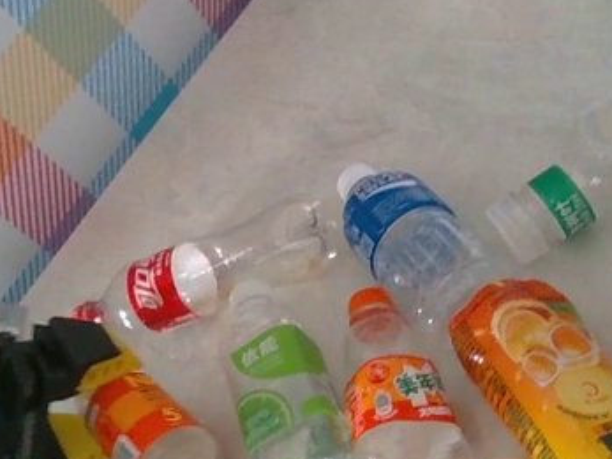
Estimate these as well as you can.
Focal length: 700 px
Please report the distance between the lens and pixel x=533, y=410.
12.7in.
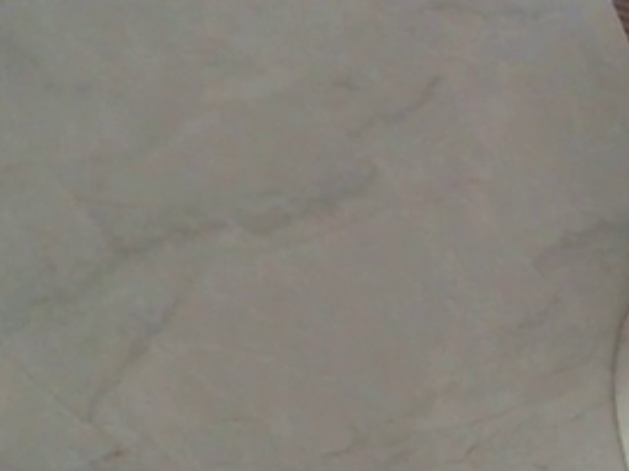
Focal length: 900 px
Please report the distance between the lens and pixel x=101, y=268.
14.5in.
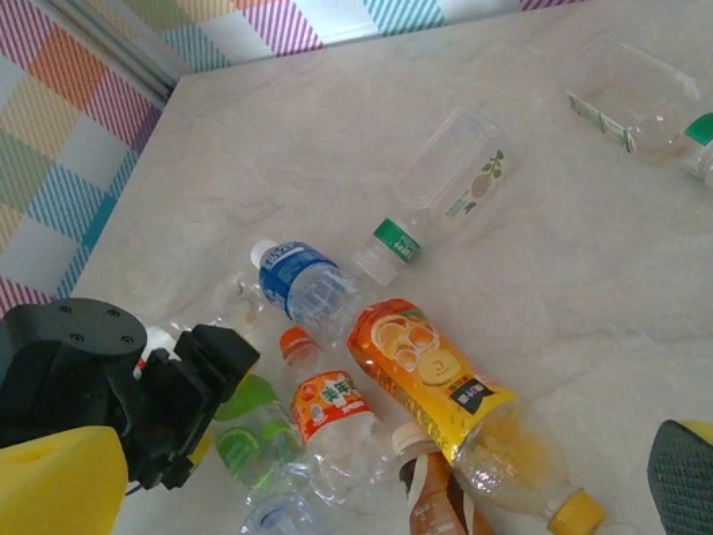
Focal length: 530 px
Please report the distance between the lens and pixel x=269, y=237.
23.0in.
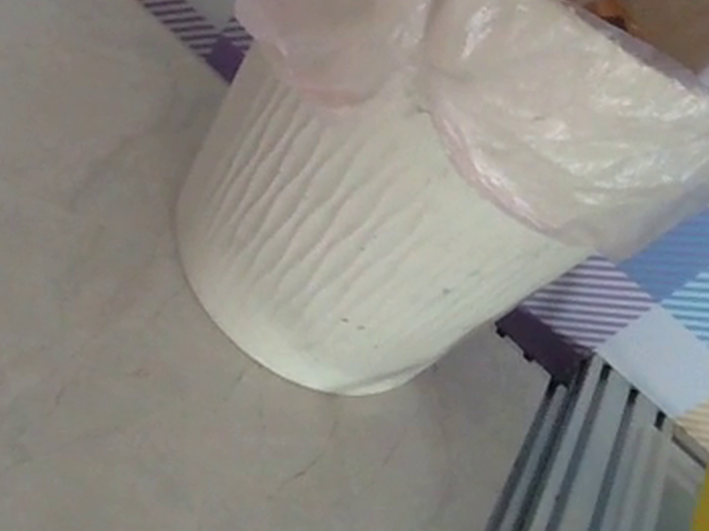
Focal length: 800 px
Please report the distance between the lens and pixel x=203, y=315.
19.9in.
